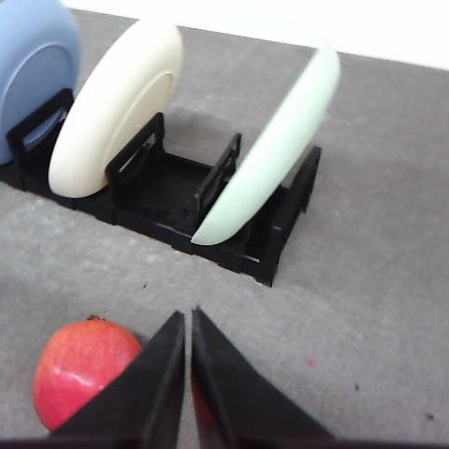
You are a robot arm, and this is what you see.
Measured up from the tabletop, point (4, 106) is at 11.0 cm.
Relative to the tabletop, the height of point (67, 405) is 6.0 cm.
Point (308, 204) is 0.0 cm above the tabletop.
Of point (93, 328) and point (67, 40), point (67, 40) is higher.
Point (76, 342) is 7.0 cm above the tabletop.
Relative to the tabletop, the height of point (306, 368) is 0.0 cm.
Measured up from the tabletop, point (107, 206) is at 2.2 cm.
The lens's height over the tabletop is 33.1 cm.
